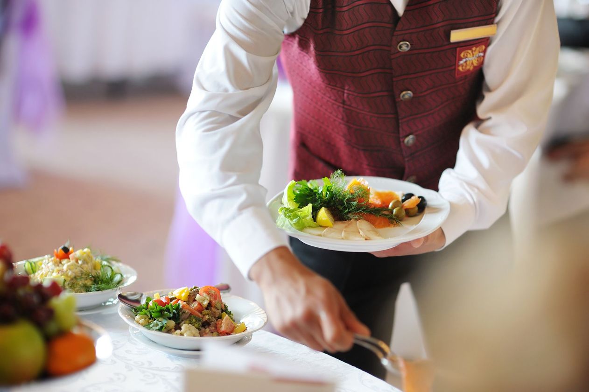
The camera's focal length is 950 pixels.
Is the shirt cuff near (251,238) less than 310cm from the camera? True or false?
true
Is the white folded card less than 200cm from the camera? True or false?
true
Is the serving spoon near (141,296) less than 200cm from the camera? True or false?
true
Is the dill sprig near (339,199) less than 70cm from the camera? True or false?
false
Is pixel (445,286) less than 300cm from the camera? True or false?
true
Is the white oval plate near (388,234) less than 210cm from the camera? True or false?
true
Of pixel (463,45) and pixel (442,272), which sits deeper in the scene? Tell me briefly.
Measured from the camera, the farther of pixel (463,45) and pixel (442,272) is pixel (442,272).
